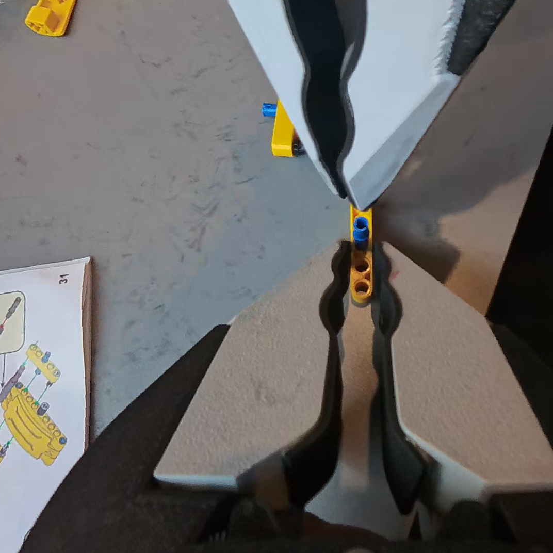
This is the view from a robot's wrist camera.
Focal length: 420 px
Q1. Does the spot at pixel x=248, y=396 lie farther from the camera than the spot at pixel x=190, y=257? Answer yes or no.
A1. no

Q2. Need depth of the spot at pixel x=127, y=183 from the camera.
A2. It's 0.180 m away.

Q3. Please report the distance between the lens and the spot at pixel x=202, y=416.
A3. About 0.078 m.

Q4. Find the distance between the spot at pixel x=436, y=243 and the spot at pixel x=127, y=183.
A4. 0.123 m or so.

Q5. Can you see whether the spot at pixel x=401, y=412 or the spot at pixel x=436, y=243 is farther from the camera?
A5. The spot at pixel x=436, y=243, by depth.

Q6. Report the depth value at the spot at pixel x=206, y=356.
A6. 0.092 m or so.

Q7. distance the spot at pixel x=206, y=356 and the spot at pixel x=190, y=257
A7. roughly 0.079 m

